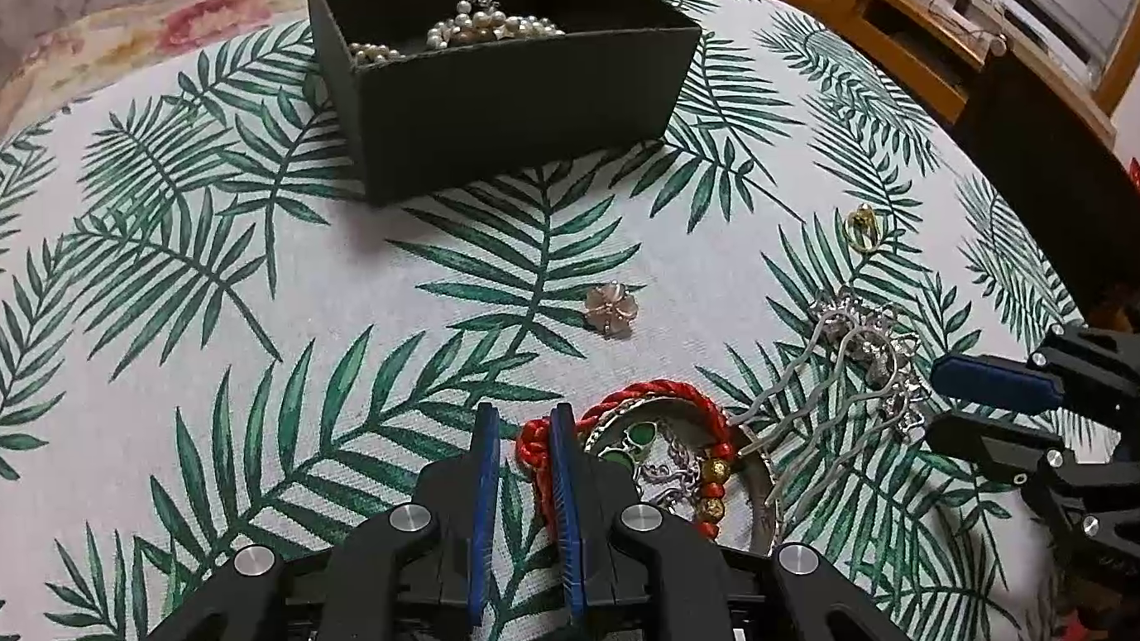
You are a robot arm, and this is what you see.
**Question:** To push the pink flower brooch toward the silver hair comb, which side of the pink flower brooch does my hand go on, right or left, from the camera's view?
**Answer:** Left.

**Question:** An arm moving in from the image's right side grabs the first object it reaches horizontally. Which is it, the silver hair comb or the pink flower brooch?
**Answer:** The silver hair comb.

